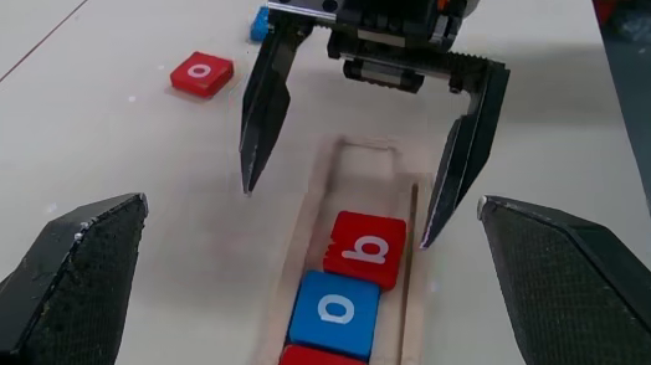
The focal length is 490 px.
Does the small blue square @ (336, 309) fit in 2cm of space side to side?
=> No
